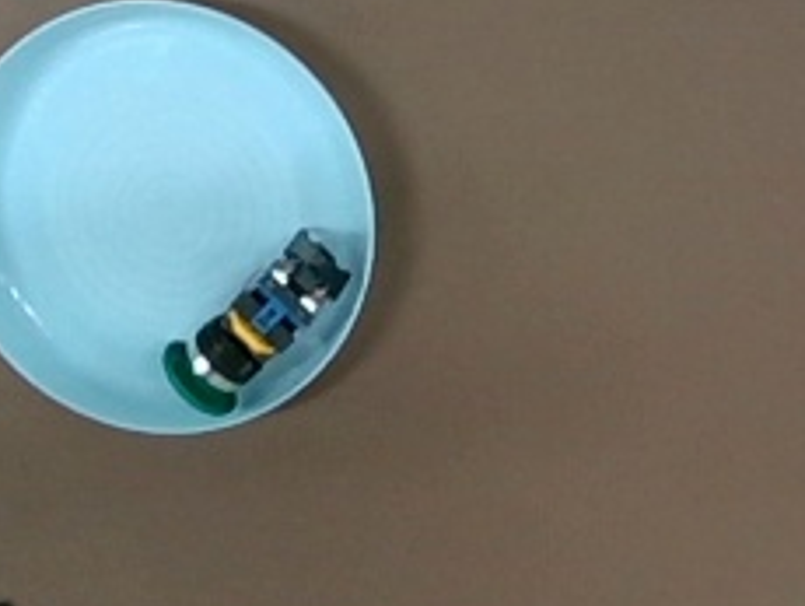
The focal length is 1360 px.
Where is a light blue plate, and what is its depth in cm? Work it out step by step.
Pixel: (141, 152)
Endpoints: (3, 59), (317, 374)
Apparent span = sqrt((317 - 3)**2 + (374 - 59)**2) = 445 px
True span ~ 18.5 cm
Depth = focal length * true span / apparent span = 1360 * 18.5 / 445 = 56.5 cm
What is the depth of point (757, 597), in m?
0.581
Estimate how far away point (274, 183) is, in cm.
57.1
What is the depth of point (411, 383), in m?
0.583
